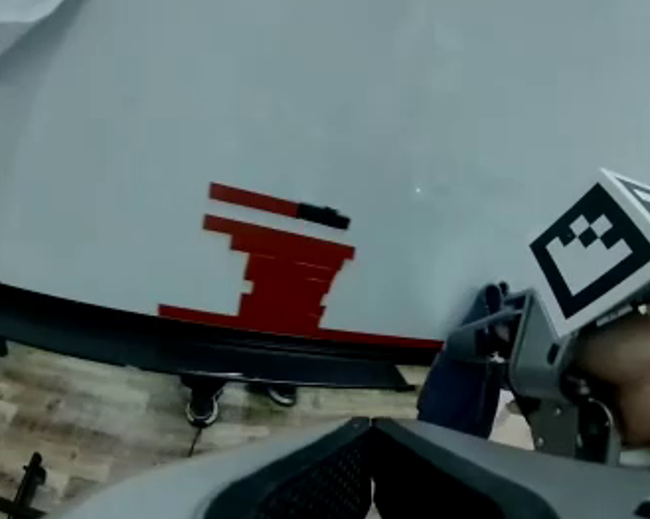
What's the depth of the spot at pixel <627, 362> in this frame?
(A) 409 mm
(B) 146 mm
(C) 245 mm
(D) 88 mm
Answer: D
Is the separation between the spot at pixel <287, 370> and the camera under 460 mm?
(A) No
(B) Yes
Answer: B
Measure how much further back the spot at pixel <423, 206> is relative to the spot at pixel <556, 255>.
(A) 162 mm
(B) 55 mm
(C) 94 mm
(D) 32 mm
Answer: C
Could you check which is nearer to the camera, the spot at pixel <297, 6> or the spot at pixel <552, 391>?
(A) the spot at pixel <552, 391>
(B) the spot at pixel <297, 6>
Answer: A
